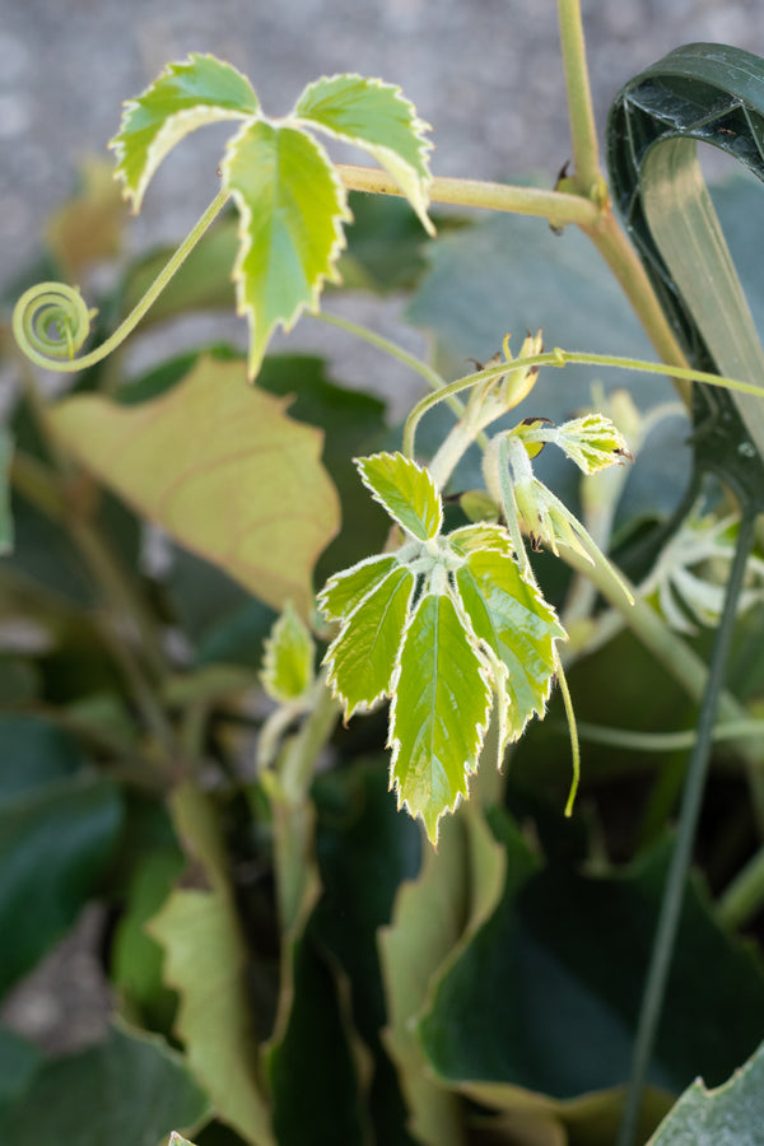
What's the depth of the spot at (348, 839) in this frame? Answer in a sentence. Seen from the camera, the spot at (348, 839) lies at a depth of 0.479 m.
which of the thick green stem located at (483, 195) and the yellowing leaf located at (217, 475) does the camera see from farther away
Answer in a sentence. Comparing the thick green stem located at (483, 195) with the yellowing leaf located at (217, 475), the object at greater depth is the yellowing leaf.
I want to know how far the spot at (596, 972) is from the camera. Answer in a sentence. The camera is separated from the spot at (596, 972) by 0.481 m.
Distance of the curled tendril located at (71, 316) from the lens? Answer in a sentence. The curled tendril located at (71, 316) appears at a camera distance of 0.290 m.
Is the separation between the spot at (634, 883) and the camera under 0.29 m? No
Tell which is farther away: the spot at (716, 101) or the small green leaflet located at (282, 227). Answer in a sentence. Looking at the spot at (716, 101) and the small green leaflet located at (282, 227), the one further back is the spot at (716, 101).
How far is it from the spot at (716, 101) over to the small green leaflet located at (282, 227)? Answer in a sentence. A straight line from the spot at (716, 101) to the small green leaflet located at (282, 227) would be 0.090 m long.
